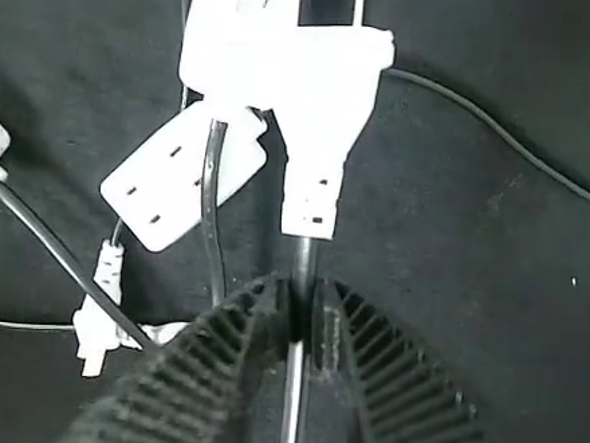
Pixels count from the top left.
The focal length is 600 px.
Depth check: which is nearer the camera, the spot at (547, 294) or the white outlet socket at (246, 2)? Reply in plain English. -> It's the white outlet socket at (246, 2).
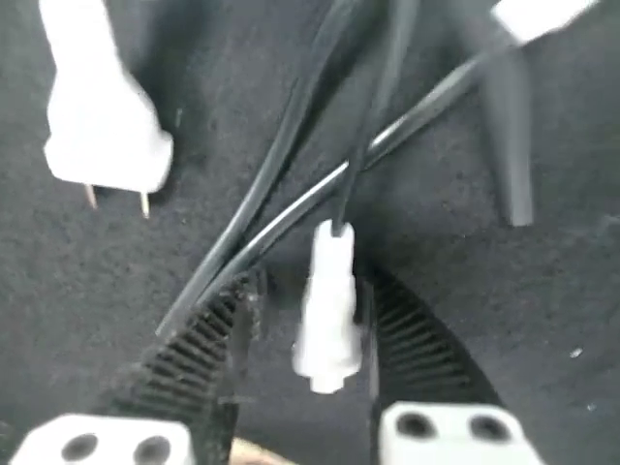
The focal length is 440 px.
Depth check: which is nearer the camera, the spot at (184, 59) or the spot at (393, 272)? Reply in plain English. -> It's the spot at (184, 59).
